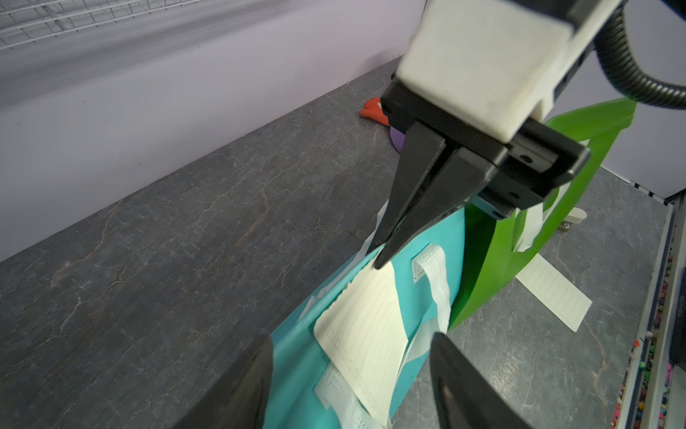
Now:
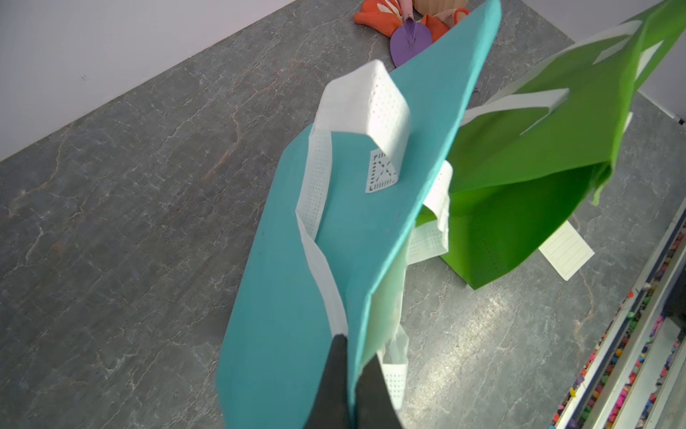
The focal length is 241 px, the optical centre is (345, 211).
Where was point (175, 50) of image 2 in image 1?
[215, 140]
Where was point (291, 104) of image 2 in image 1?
[311, 180]
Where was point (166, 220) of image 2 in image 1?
[199, 286]
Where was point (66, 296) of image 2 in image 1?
[95, 367]
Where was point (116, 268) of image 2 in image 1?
[148, 335]
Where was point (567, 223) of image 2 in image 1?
[562, 275]
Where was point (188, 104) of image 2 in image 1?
[223, 182]
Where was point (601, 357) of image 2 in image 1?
[626, 413]
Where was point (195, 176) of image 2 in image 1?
[227, 244]
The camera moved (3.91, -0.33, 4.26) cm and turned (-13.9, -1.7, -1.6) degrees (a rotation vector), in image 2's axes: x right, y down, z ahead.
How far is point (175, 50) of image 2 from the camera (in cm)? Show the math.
In image 1: (215, 140)
Lens distortion: small, but non-square pixels can throw off triangulation
Depth by eye: about 38.3 cm
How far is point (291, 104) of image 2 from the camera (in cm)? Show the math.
In image 1: (311, 180)
Lens distortion: small
With the camera's turn undone = (311, 180) rotated by (13.9, 1.7, 1.6) degrees = (318, 117)
Parallax in x = 318 - 291 = 27 px
Pixels from centre = 318 - 345 = -27 px
Depth = (focal length * move right - pixels from centre * move ahead) / parallax = (241 * 3.91 - (-27) * 4.26) / 27 = (942.31 - (-115.02)) / 27 = 1057.33 / 27 = 39.2 cm
